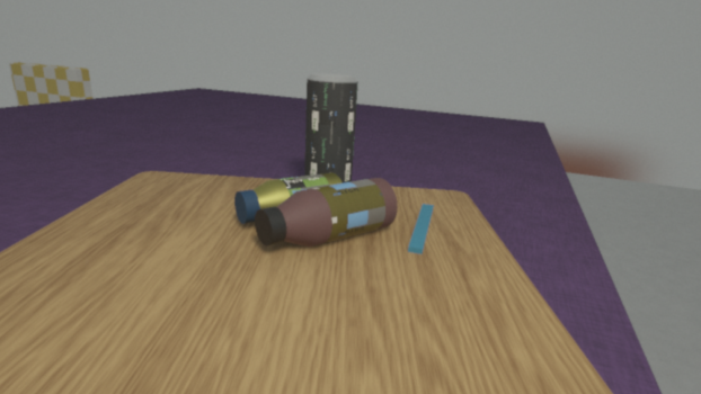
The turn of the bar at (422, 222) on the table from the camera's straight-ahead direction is 13 degrees.
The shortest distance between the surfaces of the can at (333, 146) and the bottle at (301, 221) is 0.043 meters.
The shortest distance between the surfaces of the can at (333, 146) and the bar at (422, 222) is 0.080 meters.
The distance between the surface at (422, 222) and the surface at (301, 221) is 0.140 meters.
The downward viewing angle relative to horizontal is 18 degrees.
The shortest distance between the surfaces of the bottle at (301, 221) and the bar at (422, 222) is 0.021 meters.
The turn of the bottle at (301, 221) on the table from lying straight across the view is 38 degrees.
